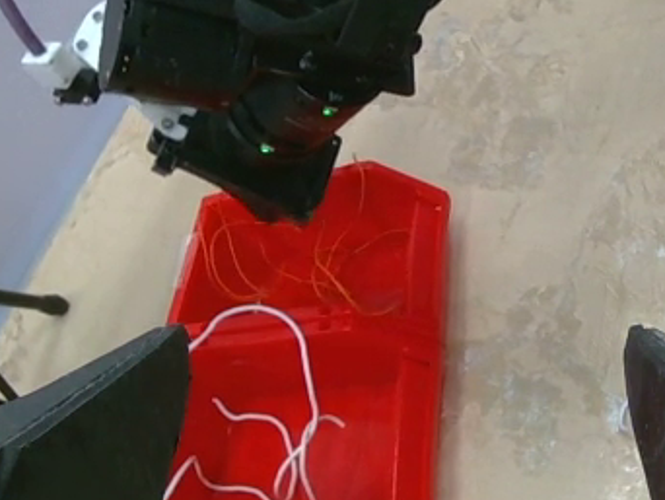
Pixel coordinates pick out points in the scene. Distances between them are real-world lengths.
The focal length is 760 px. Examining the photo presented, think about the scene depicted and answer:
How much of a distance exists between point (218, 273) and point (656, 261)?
0.306m

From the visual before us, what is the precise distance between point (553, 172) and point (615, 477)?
0.228 meters

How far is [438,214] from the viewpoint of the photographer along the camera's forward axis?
20.89 inches

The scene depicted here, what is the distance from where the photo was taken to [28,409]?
10.7cm

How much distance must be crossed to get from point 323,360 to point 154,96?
0.710ft

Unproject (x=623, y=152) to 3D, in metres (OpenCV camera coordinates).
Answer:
(0.211, -0.071, 0.526)

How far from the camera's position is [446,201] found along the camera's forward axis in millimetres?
538

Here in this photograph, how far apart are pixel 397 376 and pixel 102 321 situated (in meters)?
0.309

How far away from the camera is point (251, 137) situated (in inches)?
15.29

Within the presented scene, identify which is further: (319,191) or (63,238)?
(63,238)

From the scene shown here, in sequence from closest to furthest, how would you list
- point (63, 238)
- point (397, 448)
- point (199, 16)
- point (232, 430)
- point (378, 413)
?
1. point (199, 16)
2. point (397, 448)
3. point (378, 413)
4. point (232, 430)
5. point (63, 238)

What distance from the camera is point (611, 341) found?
1.503ft

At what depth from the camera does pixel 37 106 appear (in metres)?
0.811

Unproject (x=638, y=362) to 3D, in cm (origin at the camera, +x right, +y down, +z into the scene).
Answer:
(5.6, 2.1, 13.3)

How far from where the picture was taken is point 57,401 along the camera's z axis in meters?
0.110

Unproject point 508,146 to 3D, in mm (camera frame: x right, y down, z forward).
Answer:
(137, -81, 578)

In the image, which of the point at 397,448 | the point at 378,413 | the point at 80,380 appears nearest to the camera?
the point at 80,380

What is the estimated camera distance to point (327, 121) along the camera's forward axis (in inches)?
14.31

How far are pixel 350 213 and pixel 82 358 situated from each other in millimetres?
275

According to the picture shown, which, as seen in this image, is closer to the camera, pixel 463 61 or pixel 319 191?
pixel 319 191

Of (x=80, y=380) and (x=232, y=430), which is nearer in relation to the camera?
(x=80, y=380)

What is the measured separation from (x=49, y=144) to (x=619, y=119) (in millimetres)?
574

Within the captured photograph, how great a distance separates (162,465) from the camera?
0.457 feet
